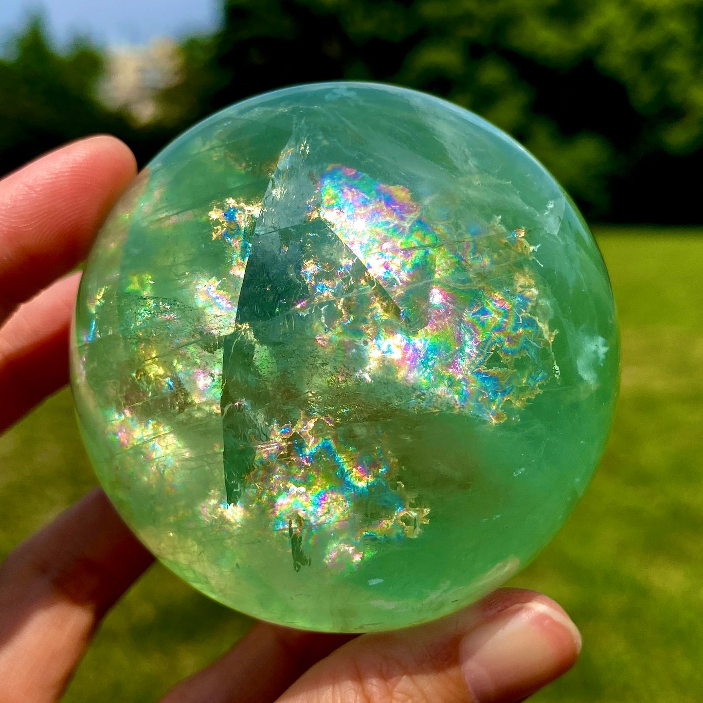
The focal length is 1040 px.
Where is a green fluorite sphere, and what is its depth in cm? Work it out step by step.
Location: (346, 357)
Edges: (312, 87), (380, 627)
Size in pixels = √((380 − 312)² + (627 − 87)²) = 544 px
Actual size ≈ 7.0 cm
Depth = focal length × actual size / size in pixels = 1040 × 7.0 / 544 = 13.4 cm
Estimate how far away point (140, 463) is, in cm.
13.7
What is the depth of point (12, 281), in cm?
16.9
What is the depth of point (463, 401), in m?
0.130
